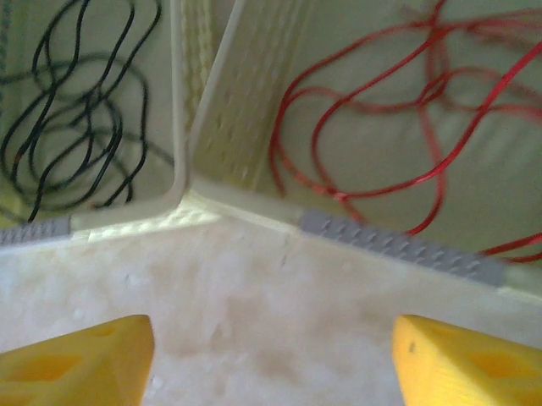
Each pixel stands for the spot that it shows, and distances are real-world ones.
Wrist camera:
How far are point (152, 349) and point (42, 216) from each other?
That's roughly 23.7 centimeters.
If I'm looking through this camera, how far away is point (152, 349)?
Somewhere near 9.4 centimeters.
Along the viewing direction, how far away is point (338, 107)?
Roughly 23.2 centimeters.
